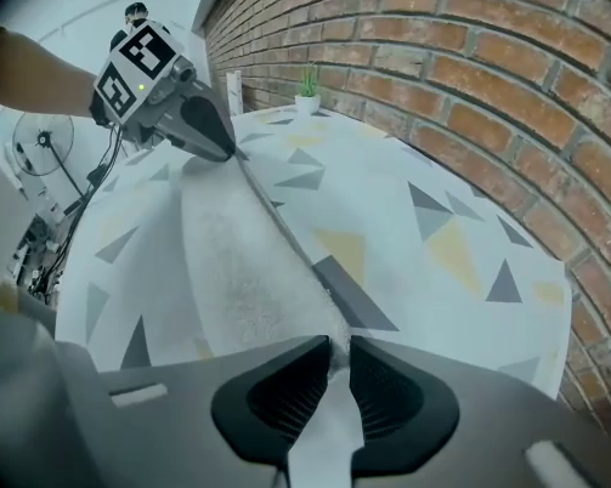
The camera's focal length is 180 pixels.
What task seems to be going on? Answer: Two grippers seem to be stretching out or folding a pale cloth over the table.
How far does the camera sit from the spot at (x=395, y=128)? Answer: about 299 mm
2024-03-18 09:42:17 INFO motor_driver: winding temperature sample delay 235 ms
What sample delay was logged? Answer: The logged sample delay was 235 ms.
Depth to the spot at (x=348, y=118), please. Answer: about 385 mm
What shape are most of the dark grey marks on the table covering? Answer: Most of them are triangles.
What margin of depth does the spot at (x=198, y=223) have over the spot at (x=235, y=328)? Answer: about 49 mm
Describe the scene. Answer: Two grippers hold a pale, towel-like cloth above a table covered in a white sheet with grey and yellow geometric shapes. A brick wall runs along the right side, with a small potted plant near it. A fan and some cables are visible on the left.
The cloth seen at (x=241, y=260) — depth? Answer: about 147 mm
